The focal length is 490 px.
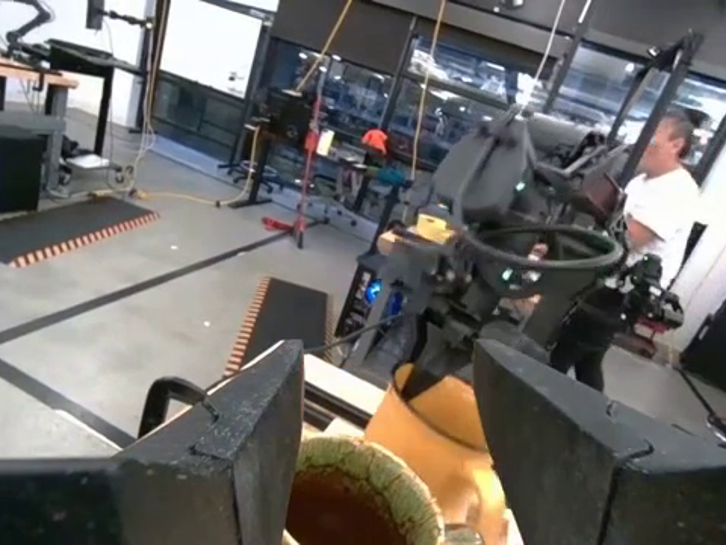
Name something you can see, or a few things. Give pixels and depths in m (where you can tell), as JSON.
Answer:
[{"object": "brown mug", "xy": [348, 492], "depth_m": 0.310}, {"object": "person", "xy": [657, 167]}]

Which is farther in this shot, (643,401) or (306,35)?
(306,35)

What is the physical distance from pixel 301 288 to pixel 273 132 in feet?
6.641

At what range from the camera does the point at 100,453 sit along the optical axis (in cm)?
168.3

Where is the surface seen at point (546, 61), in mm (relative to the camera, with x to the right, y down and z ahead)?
(1749, -2015, 4730)

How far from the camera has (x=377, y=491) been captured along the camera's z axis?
307 millimetres

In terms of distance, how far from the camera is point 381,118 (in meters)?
5.087

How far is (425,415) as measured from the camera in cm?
42.3

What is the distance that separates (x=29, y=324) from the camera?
223.4 centimetres

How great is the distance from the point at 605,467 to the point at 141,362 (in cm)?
246.5

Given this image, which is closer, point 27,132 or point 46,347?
point 46,347

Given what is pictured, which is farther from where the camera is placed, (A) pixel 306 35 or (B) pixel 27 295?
(A) pixel 306 35

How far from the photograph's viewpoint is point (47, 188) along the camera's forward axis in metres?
3.706

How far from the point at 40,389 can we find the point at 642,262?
2.500 metres

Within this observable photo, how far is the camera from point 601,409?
0.238 feet

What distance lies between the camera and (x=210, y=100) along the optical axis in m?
5.588

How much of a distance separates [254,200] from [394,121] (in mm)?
1748

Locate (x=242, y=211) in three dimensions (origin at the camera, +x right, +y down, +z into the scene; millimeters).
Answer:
(-1278, -649, 5148)
